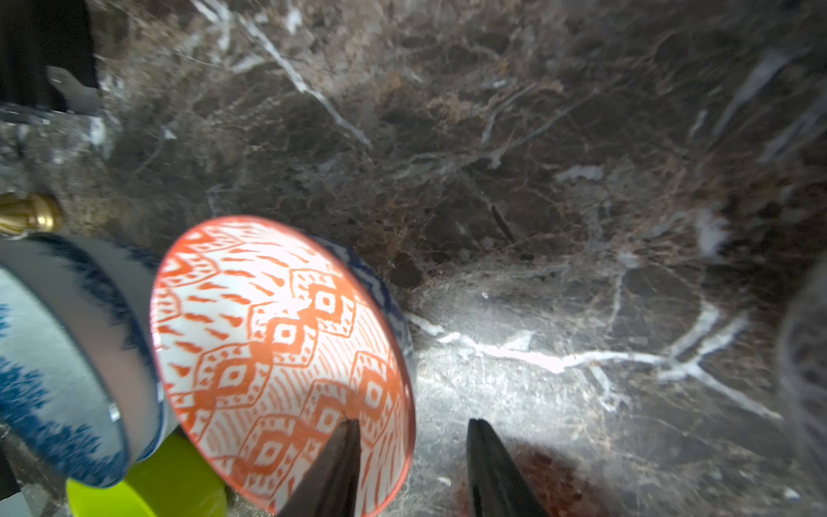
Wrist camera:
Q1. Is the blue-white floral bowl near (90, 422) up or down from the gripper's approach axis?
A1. Down.

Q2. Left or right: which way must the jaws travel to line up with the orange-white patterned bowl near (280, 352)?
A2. Left.

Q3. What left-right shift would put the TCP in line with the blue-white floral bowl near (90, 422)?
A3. 185 mm left.

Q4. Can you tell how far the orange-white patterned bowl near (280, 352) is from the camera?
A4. About 141 mm.

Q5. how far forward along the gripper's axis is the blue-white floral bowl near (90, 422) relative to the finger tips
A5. About 47 mm.

